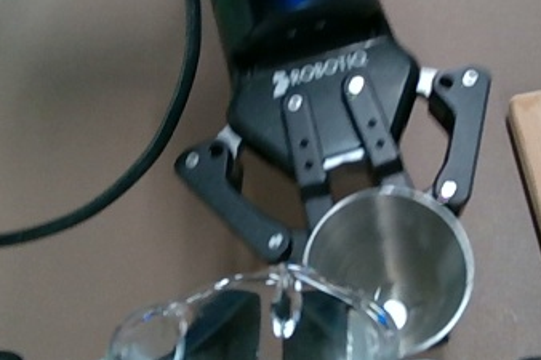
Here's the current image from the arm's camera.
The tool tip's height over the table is 168 millimeters.
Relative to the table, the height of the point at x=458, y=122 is 143 millimeters.
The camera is 334 millimeters above the table.
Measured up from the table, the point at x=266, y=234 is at 141 millimeters.
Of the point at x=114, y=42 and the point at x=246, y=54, the point at x=246, y=54 is higher.
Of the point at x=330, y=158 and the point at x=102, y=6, the point at x=330, y=158 is higher.
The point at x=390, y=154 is 155 millimeters above the table.
